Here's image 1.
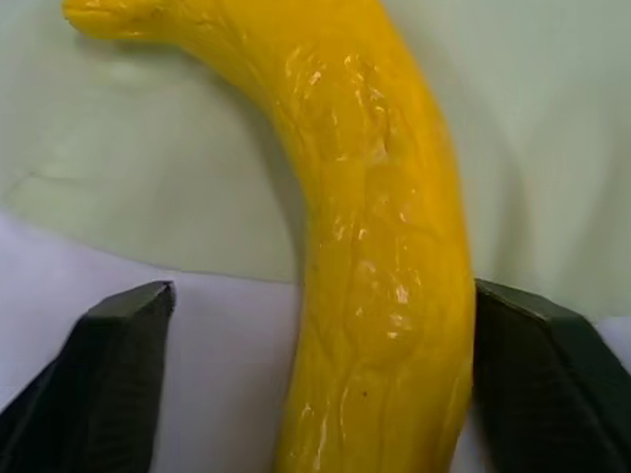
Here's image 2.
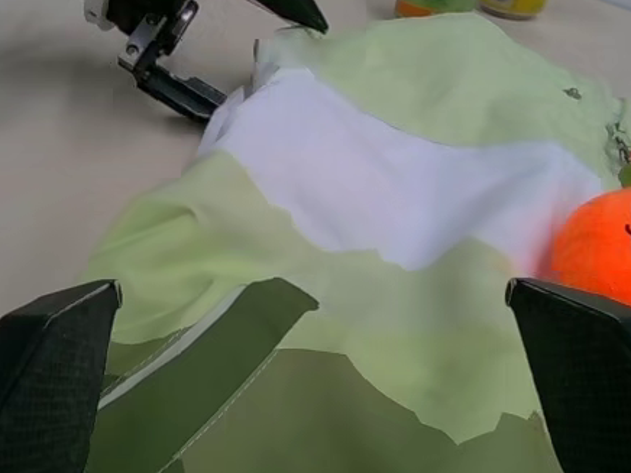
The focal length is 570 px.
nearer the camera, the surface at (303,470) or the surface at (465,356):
surface at (303,470)
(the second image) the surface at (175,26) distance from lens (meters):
0.29
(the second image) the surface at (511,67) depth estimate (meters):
0.32
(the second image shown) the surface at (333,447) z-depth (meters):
0.14
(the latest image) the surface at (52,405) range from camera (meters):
0.07
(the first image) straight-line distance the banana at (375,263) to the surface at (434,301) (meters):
0.01
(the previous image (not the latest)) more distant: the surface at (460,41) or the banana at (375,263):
surface at (460,41)
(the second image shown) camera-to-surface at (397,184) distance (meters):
0.25
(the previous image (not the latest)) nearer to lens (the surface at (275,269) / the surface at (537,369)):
surface at (537,369)
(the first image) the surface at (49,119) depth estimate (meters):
0.13
